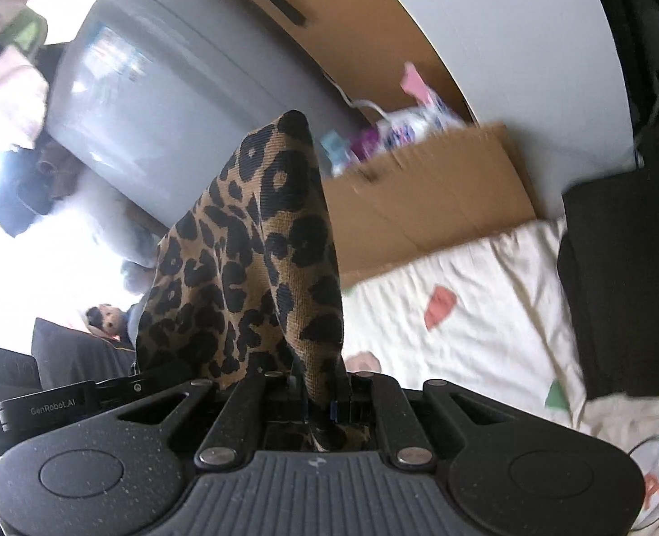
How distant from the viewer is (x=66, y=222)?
74.0 cm

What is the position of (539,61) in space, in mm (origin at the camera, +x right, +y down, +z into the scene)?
(248, -246, 282)

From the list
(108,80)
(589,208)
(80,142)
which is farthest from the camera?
(80,142)

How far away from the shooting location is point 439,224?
0.52 meters

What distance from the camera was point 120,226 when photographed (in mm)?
747

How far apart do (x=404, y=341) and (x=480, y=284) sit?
152mm

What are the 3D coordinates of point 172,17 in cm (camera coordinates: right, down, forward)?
(-28.0, -46.1, 43.6)

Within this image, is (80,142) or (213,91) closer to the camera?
(213,91)

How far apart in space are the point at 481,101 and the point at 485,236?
0.780ft

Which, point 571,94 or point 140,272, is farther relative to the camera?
point 140,272

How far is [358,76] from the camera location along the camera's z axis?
646 mm

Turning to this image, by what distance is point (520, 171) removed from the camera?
40.1 cm

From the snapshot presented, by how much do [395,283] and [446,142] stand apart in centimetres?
28.6

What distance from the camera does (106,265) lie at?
0.82m

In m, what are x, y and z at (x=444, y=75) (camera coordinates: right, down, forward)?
(0.243, -0.405, 0.591)

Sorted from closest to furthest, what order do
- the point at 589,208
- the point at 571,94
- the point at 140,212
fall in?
the point at 571,94 → the point at 589,208 → the point at 140,212

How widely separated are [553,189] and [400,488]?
0.52 meters

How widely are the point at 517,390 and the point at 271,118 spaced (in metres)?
0.59

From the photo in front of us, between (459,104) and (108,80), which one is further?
(459,104)

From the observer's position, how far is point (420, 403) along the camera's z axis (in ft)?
0.26

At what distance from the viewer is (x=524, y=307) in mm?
399

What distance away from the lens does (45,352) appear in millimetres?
670

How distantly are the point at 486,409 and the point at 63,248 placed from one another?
1107mm
